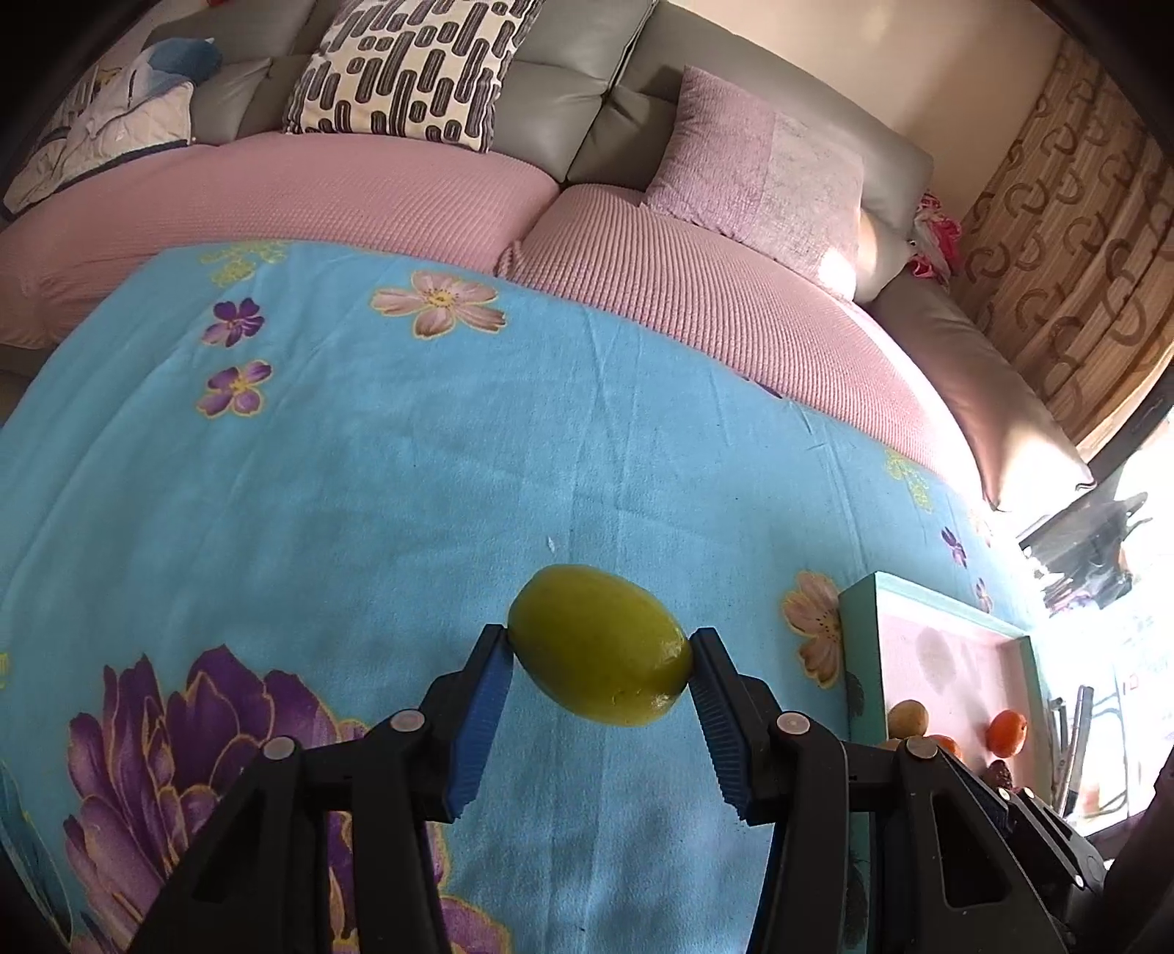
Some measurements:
| the green citrus fruit @ (593,637) width (mm) | 48 |
| front-most of the blue flowered cloth @ (283,475), the green citrus fruit @ (593,637) | green citrus fruit |
